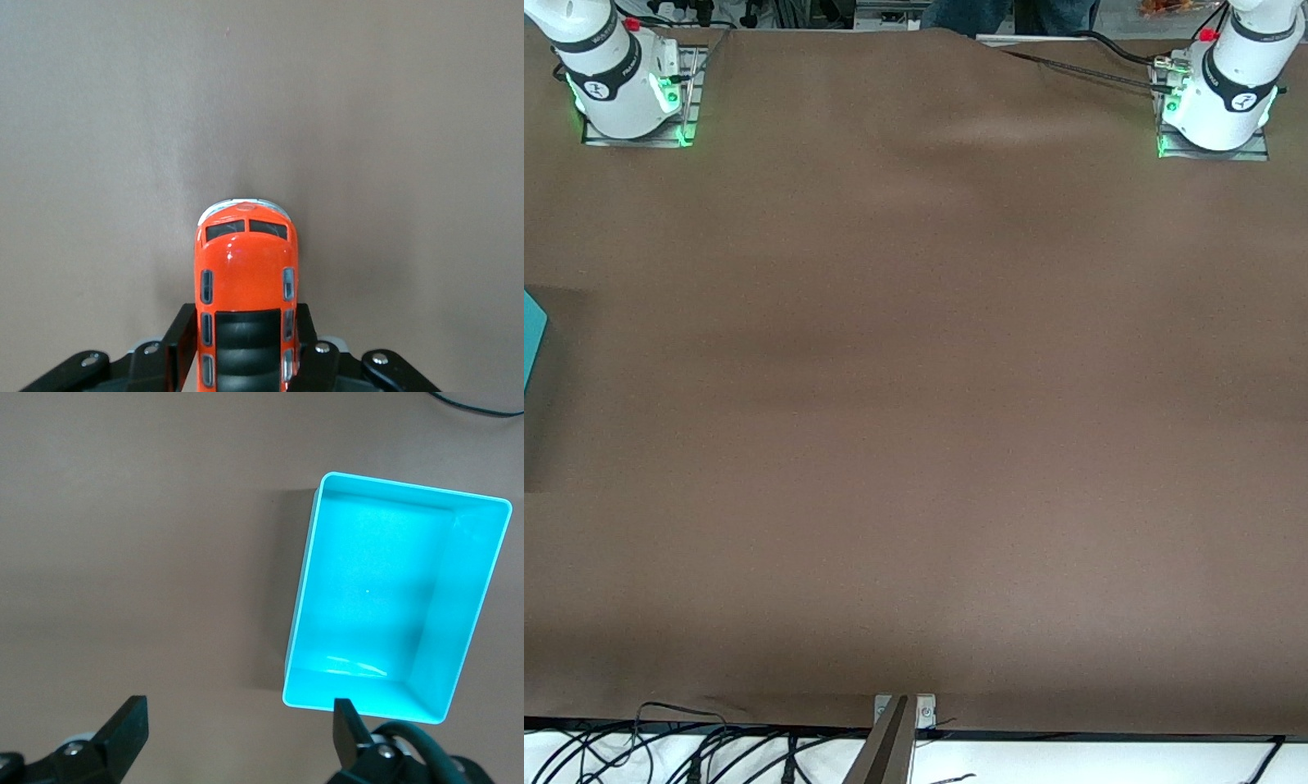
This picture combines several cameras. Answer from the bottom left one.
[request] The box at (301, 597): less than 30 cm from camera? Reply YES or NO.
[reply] NO
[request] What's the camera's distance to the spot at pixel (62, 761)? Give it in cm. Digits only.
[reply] 9.9
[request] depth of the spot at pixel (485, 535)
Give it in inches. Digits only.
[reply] 17.5
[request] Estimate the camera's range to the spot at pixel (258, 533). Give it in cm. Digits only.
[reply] 49.5
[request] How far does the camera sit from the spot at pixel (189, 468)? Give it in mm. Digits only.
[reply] 473
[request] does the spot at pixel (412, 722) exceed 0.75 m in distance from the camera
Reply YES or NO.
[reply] NO
